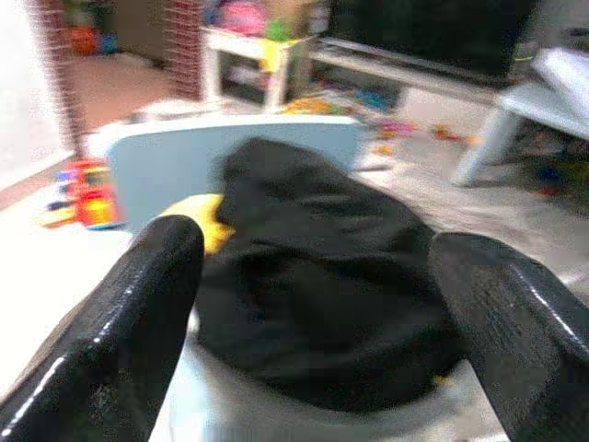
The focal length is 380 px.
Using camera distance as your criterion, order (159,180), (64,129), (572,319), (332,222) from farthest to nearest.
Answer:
(64,129)
(159,180)
(332,222)
(572,319)

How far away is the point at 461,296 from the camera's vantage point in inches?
3.29

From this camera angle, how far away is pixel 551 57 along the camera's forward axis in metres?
0.88

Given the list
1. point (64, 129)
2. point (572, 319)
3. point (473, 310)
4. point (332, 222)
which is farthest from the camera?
point (64, 129)

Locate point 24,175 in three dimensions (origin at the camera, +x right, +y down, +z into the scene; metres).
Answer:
(-0.870, -0.151, 1.166)

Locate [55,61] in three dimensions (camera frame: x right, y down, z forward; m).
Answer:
(-0.744, -0.494, 1.124)

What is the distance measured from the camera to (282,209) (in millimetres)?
306

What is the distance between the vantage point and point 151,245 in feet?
0.25

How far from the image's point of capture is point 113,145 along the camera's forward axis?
1.380 feet

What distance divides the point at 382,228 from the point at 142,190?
0.31 metres

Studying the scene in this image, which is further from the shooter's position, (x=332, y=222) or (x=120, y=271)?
(x=332, y=222)

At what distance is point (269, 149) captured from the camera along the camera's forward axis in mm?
343

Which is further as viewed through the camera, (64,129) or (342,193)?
(64,129)

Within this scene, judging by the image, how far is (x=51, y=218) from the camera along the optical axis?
3.687 feet

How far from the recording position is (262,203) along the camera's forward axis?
31.6cm

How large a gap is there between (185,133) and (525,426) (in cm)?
44.3

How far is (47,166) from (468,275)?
4.765 feet

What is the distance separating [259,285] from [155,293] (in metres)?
0.20

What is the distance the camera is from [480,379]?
0.08 m

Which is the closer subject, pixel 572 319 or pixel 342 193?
pixel 572 319

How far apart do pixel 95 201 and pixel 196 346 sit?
99.2 centimetres

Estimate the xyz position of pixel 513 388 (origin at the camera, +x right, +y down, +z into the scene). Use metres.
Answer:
(0.040, 0.030, 0.068)

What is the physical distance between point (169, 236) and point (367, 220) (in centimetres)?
20.8
